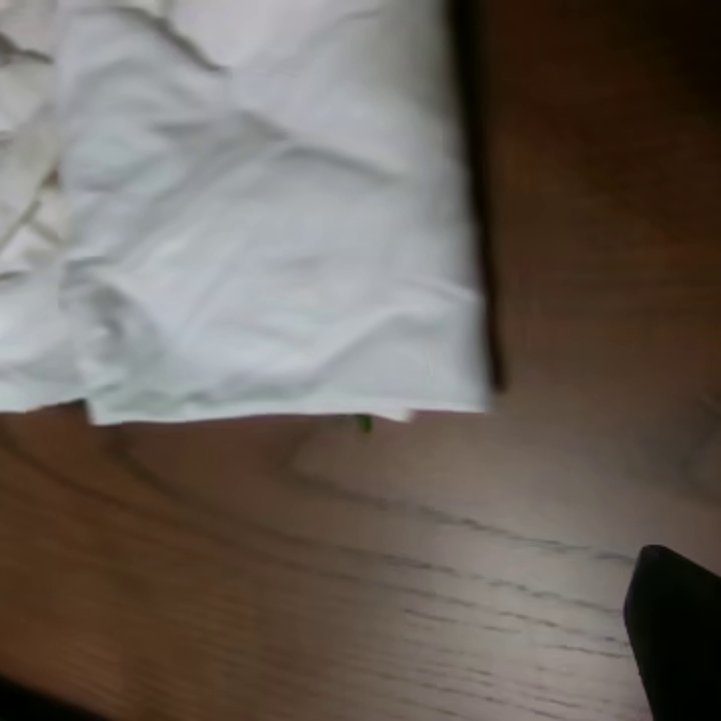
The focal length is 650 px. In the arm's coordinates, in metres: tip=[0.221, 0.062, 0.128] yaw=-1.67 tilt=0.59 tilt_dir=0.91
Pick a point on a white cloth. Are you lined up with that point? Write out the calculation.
White cloth: at (143, 171)
Going straight down, the gripper lands at: (521, 417)
Offset right in the image ≈ -0.142 m
Offset up in the image ≈ 0.087 m
Image right, in the arm's axes = (cos(yaw), sin(yaw)) = (cos(-1.67), sin(-1.67)) = (-0.099, -0.995)
Image up, in the arm's axes = (-sin(yaw), cos(yaw)) = (0.995, -0.099)
Move = offset right * image right + offset up * image up = -0.142 * (-0.099, -0.995) + 0.087 * (0.995, -0.099) = (0.101, 0.133) m
Target = tip + move = (0.221, 0.062) + (0.101, 0.133) = (0.322, 0.195) m
Distance to move = sqrt(0.101^2 + 0.133^2) = 0.167 m
Lined up (within 0.02 m)? 0.167 >= 0.02, so no
